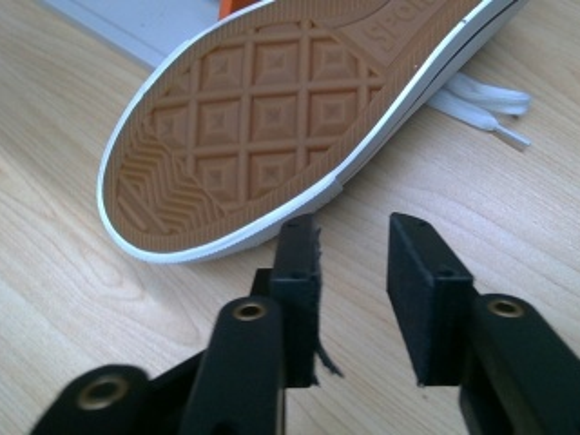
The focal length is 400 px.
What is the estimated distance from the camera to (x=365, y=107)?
15.3cm

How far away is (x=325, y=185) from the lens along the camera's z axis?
15.1 centimetres

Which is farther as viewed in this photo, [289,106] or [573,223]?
[573,223]

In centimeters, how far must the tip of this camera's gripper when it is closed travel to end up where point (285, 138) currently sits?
6.3

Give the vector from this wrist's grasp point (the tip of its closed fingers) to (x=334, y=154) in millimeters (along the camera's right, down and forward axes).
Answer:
(0, -31, 41)

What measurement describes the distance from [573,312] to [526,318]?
14.3 cm

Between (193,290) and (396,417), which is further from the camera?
(193,290)

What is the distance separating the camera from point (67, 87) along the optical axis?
0.246 meters

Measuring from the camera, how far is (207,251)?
6.44 inches

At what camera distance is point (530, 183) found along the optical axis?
19.3 cm

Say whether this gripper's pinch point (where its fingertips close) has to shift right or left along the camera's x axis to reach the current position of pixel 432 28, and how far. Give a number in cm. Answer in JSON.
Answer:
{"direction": "right", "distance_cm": 4.0}

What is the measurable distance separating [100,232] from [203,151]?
0.281 ft

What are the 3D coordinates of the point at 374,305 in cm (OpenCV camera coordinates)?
(4.0, 4.2, 18.5)

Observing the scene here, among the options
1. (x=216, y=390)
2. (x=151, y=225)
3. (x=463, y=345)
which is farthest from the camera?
(x=151, y=225)

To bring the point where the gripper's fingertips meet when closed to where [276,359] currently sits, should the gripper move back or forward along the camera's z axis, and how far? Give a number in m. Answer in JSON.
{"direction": "back", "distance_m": 0.051}

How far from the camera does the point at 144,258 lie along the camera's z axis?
0.174 meters

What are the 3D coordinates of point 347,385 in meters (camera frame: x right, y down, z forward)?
(0.026, 0.075, 0.175)

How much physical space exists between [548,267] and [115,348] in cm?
21.1

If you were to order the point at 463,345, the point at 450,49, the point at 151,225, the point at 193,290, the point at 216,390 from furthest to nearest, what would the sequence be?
the point at 193,290, the point at 151,225, the point at 450,49, the point at 463,345, the point at 216,390

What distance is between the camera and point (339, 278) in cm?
19.0

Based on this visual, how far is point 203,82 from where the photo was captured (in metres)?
0.171

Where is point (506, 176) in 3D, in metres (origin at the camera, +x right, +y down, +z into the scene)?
(0.113, -0.021, 0.196)

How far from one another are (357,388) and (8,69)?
0.907ft

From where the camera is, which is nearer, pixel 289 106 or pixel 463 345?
pixel 463 345

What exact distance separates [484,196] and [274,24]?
0.130 metres

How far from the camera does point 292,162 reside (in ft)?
0.511

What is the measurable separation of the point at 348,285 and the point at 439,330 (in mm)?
115
